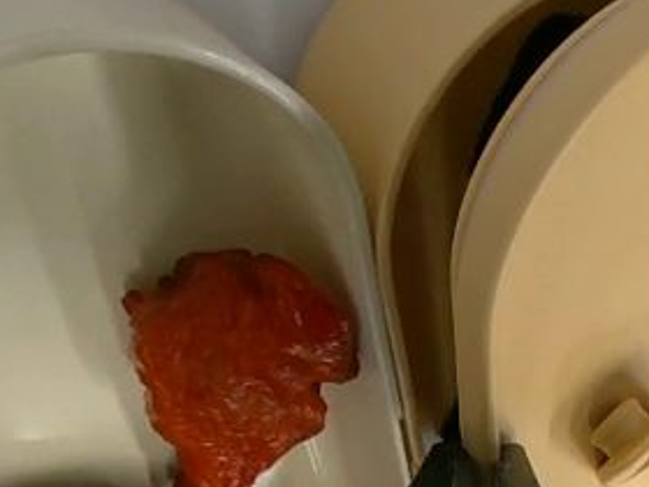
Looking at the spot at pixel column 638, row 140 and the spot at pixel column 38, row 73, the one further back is the spot at pixel column 38, row 73.
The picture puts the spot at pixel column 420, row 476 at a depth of 5 inches.
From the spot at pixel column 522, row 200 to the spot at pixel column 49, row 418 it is 4 inches.
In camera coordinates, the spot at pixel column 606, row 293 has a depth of 5 inches.
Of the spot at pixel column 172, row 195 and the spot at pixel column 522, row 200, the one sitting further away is the spot at pixel column 172, row 195.
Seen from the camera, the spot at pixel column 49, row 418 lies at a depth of 7 inches.
